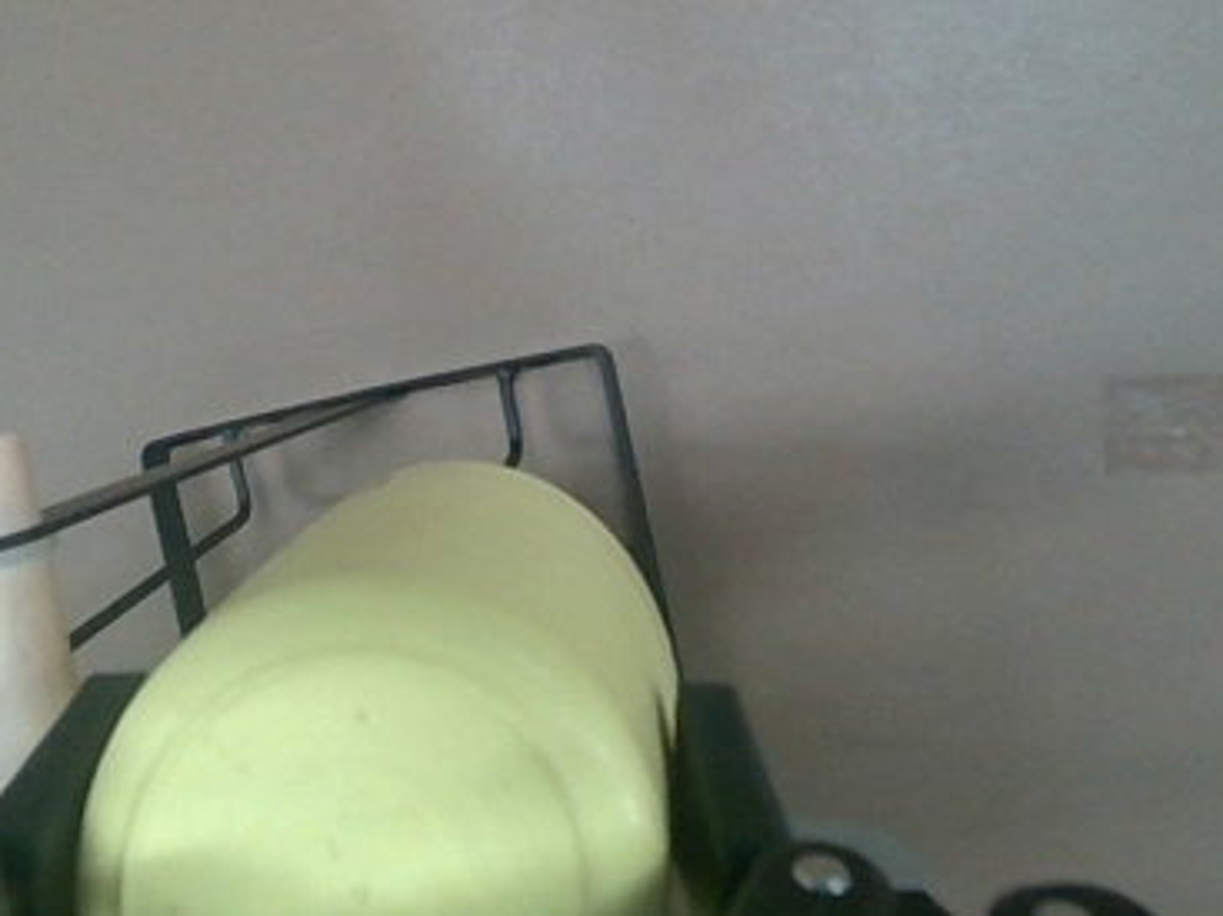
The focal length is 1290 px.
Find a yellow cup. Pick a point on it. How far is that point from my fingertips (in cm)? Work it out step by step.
Where the fingertips would meet: at (420, 741), depth ≈ 16.4 cm
Yellow cup: at (374, 831), depth ≈ 12.0 cm
Ahead = object depth - fingertip depth = 12.0 - 16.4 = -4.4 cm
Right of the fingertips ≈ -0.1 cm
Down from the fingertips ≈ -0.7 cm
Straight-line distance = √(ahead² + right² + down²) = √((-4.4)² + (-0.1)² + (-0.7)²) = 4.5 cm
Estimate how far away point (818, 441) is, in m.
0.322
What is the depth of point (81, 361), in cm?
37.0
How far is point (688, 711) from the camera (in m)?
0.144
